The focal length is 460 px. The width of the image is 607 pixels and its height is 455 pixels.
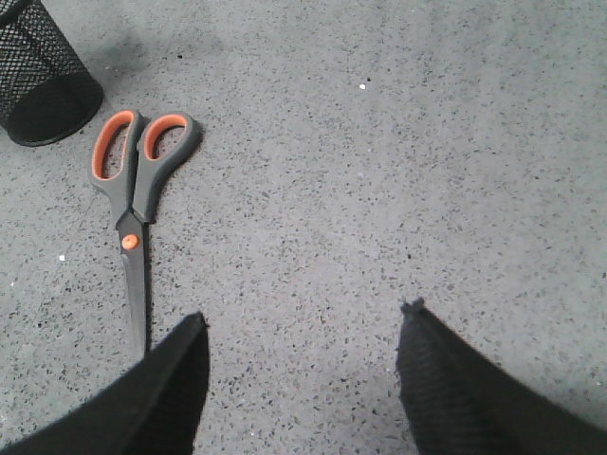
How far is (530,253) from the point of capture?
24.5 centimetres

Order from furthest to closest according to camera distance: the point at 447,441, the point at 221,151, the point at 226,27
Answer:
1. the point at 226,27
2. the point at 221,151
3. the point at 447,441

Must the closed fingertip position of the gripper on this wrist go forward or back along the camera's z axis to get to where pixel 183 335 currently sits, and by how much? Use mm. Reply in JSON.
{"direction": "back", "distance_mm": 18}

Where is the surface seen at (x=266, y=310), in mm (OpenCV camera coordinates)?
(-22, 51, 253)

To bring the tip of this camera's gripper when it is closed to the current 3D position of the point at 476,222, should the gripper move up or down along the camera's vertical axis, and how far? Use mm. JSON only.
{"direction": "up", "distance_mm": 29}

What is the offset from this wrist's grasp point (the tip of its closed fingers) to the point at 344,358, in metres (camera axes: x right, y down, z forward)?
(0.018, 0.038, 0.114)

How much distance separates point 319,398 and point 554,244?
14.5cm

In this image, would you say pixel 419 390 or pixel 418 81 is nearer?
pixel 419 390

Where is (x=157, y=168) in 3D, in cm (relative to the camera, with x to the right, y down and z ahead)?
(-10.1, -3.4, 31.6)

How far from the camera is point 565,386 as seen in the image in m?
0.207

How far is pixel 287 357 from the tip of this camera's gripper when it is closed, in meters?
0.126

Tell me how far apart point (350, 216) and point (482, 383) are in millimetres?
201

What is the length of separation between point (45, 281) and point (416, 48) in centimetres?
30.4

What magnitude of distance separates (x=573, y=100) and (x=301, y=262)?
202mm

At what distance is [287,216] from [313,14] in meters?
0.214

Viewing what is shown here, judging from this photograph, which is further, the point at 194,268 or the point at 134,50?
the point at 134,50

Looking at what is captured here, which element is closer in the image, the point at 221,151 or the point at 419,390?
the point at 419,390

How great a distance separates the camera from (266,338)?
0.801 feet

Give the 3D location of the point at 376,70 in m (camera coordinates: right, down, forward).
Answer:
(0.052, -0.110, 0.349)

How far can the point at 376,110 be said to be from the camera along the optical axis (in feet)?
1.068

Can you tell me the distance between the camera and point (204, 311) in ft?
0.852

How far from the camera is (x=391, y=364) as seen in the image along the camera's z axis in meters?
0.226

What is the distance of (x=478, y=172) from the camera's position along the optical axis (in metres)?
0.280

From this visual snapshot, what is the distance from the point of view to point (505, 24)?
0.353 meters

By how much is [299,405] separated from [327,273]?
0.071 meters

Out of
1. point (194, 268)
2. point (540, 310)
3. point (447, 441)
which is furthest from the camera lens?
point (194, 268)

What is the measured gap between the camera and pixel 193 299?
266 mm
